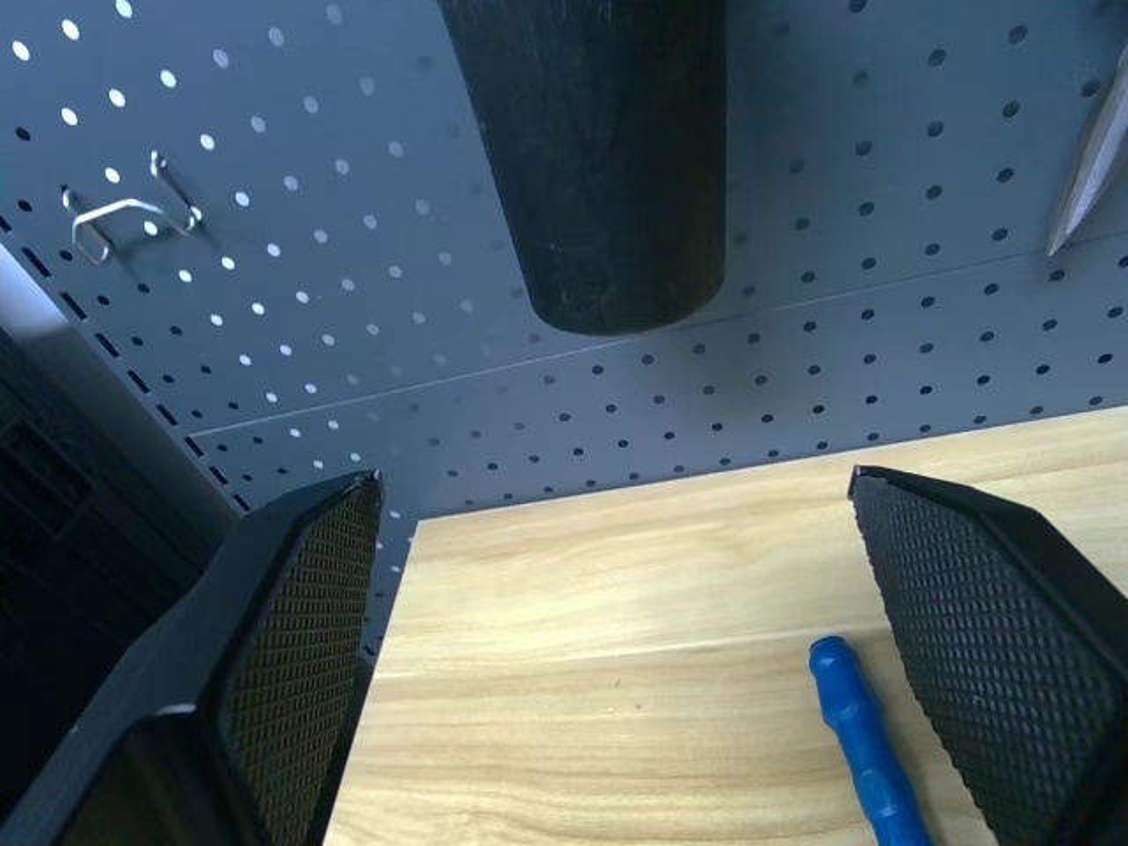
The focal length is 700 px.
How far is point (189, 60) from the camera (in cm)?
25.9
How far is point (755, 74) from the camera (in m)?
0.24
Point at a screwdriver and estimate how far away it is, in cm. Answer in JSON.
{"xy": [864, 741], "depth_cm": 23.7}
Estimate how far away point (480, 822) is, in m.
0.28
